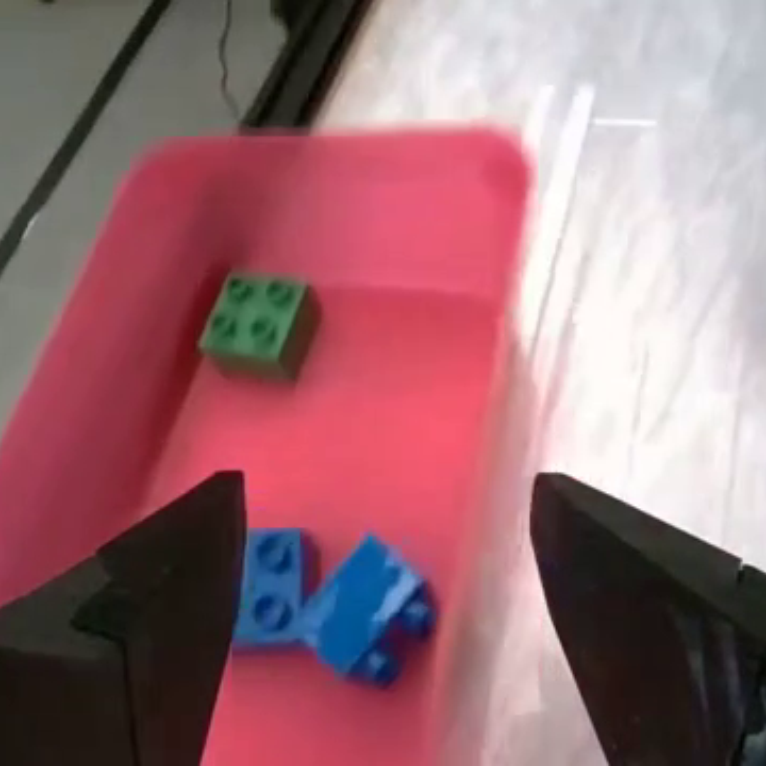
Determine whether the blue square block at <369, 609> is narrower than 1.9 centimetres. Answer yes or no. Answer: No
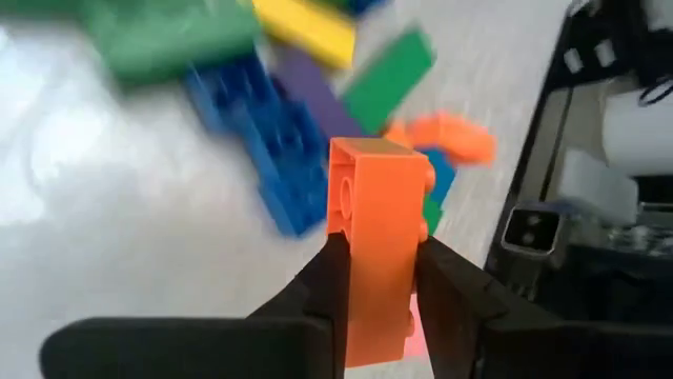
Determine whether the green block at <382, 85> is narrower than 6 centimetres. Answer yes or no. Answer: Yes
